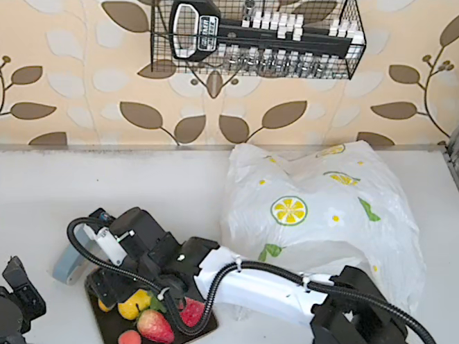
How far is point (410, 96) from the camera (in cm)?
113.8
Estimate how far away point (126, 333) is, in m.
0.895
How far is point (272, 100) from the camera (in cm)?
116.1
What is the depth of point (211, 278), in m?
0.642
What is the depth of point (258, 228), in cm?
92.9
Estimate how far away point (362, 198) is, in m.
0.933
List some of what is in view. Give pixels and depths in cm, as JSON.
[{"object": "pink fake peach", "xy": [130, 340], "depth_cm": 88.4}, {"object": "black tool set in basket", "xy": [197, 32], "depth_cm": 86.1}]
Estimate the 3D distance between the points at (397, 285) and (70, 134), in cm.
79.3
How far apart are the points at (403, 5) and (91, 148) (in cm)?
73.8
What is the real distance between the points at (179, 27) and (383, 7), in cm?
41.2
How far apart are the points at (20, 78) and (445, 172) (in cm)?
99.1
